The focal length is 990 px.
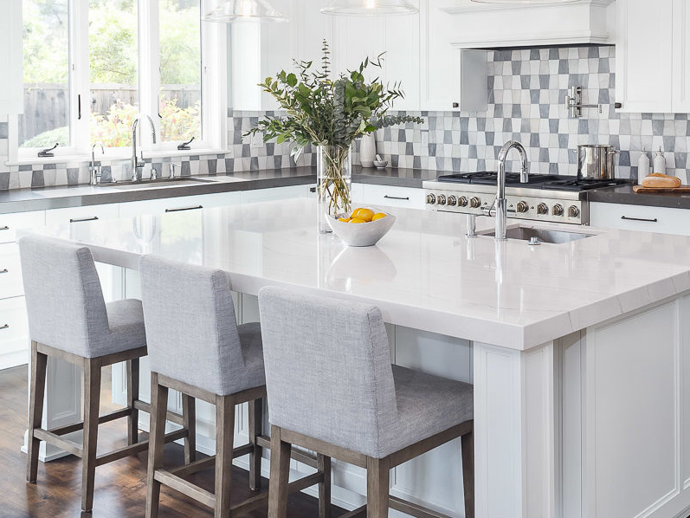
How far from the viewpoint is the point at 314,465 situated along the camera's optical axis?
3386 millimetres

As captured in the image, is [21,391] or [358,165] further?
[358,165]

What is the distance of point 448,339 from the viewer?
3.00 m

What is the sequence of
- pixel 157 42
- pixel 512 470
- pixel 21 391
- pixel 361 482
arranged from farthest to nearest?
pixel 157 42 > pixel 21 391 > pixel 361 482 > pixel 512 470

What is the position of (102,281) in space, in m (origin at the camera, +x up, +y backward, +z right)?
(-0.10, -4.49, -1.06)

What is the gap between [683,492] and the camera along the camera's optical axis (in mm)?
3049

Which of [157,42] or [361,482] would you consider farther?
[157,42]

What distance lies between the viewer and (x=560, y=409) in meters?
2.62

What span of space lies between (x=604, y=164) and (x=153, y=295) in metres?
3.51

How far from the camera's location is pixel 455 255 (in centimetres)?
328

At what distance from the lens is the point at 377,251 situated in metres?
3.38

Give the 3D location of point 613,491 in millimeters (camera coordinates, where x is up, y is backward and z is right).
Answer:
(-643, -2705, 743)

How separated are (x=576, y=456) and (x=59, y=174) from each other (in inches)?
163

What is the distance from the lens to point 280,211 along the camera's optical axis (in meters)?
4.47

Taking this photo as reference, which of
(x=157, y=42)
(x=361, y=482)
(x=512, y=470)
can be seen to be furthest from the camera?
(x=157, y=42)

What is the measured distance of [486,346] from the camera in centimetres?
238

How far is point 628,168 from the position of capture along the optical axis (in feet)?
19.0

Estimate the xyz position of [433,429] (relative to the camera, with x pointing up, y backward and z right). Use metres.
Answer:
(-0.44, -2.59, 0.23)

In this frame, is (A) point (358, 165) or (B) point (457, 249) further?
(A) point (358, 165)

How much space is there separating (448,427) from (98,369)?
138 centimetres

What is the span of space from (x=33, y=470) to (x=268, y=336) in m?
1.53

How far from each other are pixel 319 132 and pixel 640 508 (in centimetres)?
164

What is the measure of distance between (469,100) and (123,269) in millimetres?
3007
